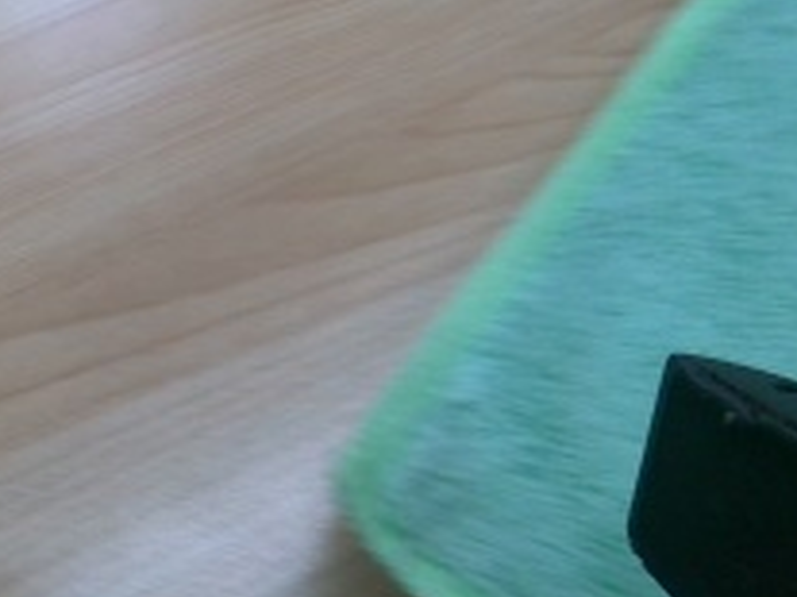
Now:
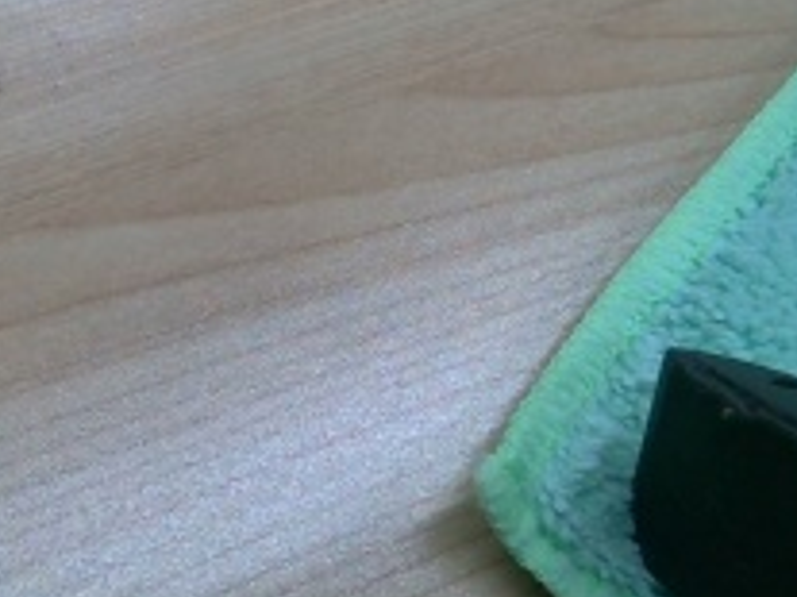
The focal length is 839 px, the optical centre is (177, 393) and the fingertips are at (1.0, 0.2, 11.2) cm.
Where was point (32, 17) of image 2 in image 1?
out of view
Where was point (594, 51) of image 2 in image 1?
[407, 150]
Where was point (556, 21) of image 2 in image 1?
[375, 129]
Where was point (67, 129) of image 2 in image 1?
out of view
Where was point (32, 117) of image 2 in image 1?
out of view
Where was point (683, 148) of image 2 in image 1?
[480, 222]
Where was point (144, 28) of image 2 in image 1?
[47, 172]
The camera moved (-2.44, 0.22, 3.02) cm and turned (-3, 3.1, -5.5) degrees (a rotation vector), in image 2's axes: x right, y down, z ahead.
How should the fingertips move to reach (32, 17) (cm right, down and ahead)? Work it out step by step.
Match in image 1: out of view, so can't triangulate
Depth by eye ≈ 12.9 cm
Right of the camera = (x - centre x) * depth / focal length = (32 - 177) * 12.9 / 839 = -2.2 cm
Down from the camera = (y - centre y) * depth / focal length = (17 - 393) * 12.9 / 839 = -5.8 cm
From the fingertips = (right, down, depth) - fingertips = (-2.2, -5.8, 12.9) - (1.0, 0.2, 11.2) = (-3.2, -6.0, 1.7) cm
Would the fingertips close on that exact spot? no
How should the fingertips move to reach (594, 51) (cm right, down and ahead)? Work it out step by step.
Match in image 1: (407, 150)
Lens distortion: small
Without the rotation = (407, 150) rotated by (3, -3.1, 5.5) degrees = (386, 127)
Parallax in x = 386 - 594 = -208 px
Pixels from centre = 386 - 177 = 209 px
Depth = (focal length * move right - pixels from centre * move ahead) / parallax = (839 * (-2.44) - 209 * 3.02) / (-208) = (-2047.16 - 631.18) / (-208) = -2678.34 / (-208) = 12.9 cm
Right of the camera = (x - centre x) * depth / focal length = (594 - 177) * 12.9 / 839 = 6.4 cm
Down from the camera = (y - centre y) * depth / focal length = (51 - 393) * 12.9 / 839 = -5.3 cm
From the fingertips = (right, down, depth) - fingertips = (6.4, -5.3, 12.9) - (1.0, 0.2, 11.2) = (5.4, -5.5, 1.7) cm
Would the fingertips close on that exact spot? no
